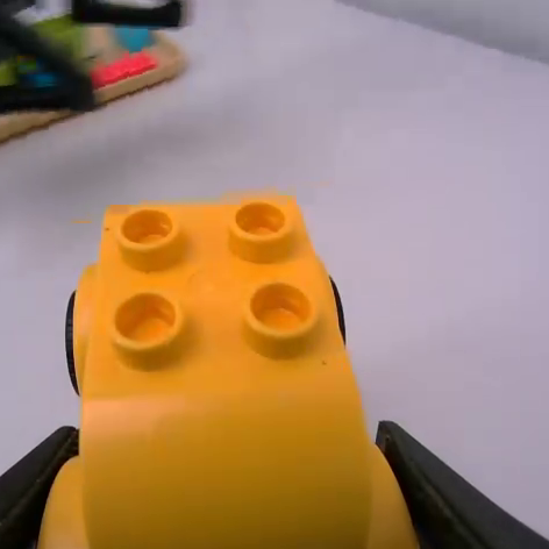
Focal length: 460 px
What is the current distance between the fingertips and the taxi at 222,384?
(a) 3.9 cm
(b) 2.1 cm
(a)
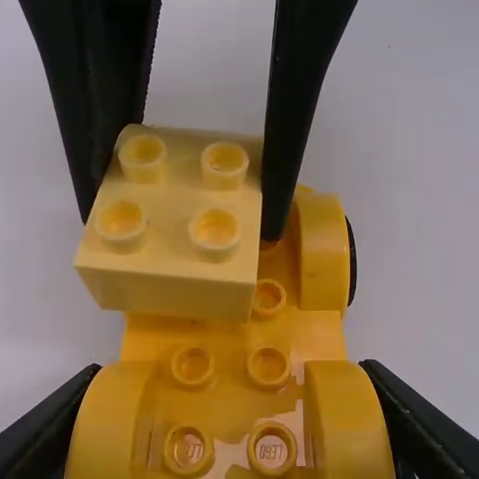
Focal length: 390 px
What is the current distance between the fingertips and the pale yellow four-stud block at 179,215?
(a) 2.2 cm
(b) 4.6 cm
(b)
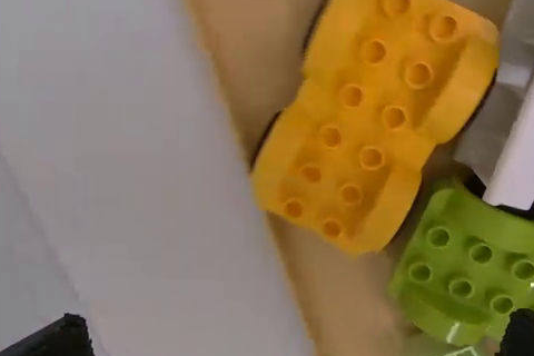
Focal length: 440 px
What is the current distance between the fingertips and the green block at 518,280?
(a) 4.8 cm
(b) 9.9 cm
(b)
